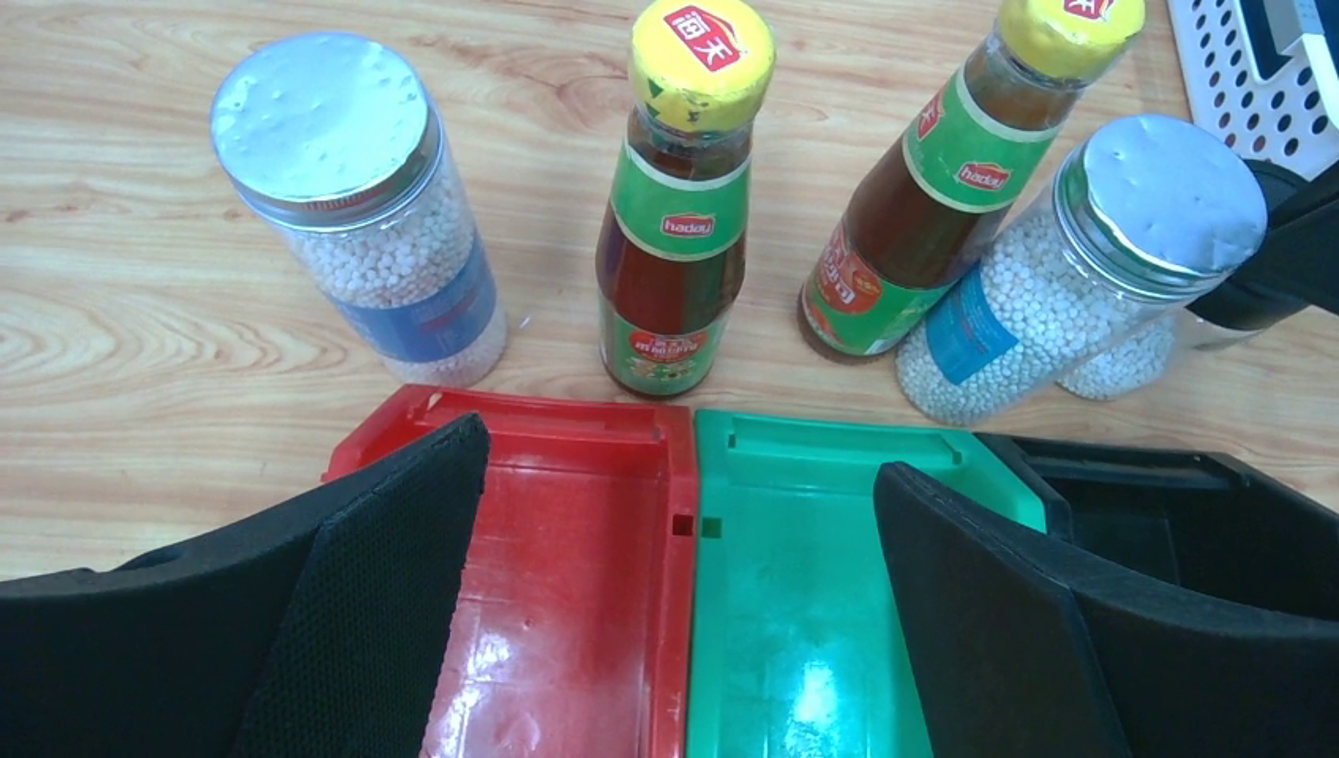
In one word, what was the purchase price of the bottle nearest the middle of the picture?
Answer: Unknown
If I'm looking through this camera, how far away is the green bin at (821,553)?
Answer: Approximately 30.2cm.
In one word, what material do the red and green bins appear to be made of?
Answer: Plastic
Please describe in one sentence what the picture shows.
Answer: Two black gripper fingers extend over red, green and black bins, beyond which sauce bottles and clear jars of small white pellets stand on a wood-grained surface.
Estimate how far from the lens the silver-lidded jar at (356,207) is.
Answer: The silver-lidded jar at (356,207) sits about 18.0cm away.
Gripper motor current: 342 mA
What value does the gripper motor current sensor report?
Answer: It reports 342 mA.
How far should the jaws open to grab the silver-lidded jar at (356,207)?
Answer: Roughly 5.9cm.
